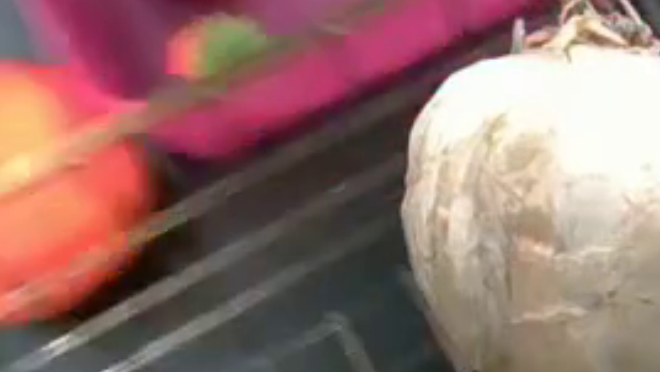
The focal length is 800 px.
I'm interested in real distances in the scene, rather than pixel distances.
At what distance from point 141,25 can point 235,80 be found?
153mm

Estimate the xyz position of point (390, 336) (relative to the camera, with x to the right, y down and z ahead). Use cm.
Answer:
(2.1, 5.1, 27.1)

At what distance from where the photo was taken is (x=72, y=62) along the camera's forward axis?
238 millimetres

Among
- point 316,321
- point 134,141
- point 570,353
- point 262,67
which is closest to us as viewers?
point 570,353

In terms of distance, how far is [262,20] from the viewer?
31.0 centimetres

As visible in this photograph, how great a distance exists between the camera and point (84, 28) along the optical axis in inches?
10.60

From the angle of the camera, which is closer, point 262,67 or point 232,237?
point 262,67

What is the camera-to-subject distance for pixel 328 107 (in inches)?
11.73

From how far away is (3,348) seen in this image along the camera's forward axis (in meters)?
0.282

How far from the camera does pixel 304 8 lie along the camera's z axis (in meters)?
0.310

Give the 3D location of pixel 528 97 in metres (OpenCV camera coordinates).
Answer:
(0.020, -0.009, 0.079)

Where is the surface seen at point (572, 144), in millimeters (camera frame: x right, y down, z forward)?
(22, -4, 73)

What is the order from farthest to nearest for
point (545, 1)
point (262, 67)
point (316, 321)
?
point (545, 1) > point (316, 321) > point (262, 67)

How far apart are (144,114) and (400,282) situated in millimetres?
133

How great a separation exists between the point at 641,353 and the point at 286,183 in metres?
0.222

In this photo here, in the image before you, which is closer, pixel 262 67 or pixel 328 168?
pixel 262 67

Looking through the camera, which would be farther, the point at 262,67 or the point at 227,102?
the point at 227,102

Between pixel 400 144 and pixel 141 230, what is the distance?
9.2cm

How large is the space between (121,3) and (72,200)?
0.337 feet

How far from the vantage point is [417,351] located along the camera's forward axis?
268mm

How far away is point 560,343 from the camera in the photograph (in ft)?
0.246

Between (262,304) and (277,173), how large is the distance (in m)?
0.046

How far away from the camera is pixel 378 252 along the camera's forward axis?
0.281 metres
